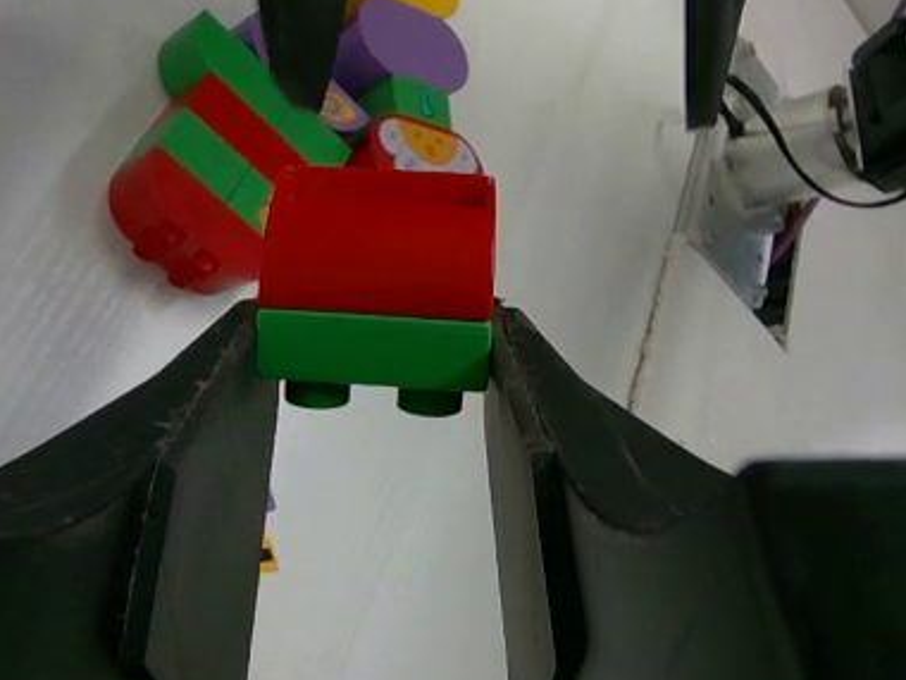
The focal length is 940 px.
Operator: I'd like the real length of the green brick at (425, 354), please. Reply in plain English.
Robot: Approximately 3.1 cm.
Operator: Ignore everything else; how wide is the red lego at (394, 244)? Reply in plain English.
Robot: Probably around 3.1 cm.
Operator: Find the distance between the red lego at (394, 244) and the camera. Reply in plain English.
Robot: The red lego at (394, 244) sits about 12.9 cm away.
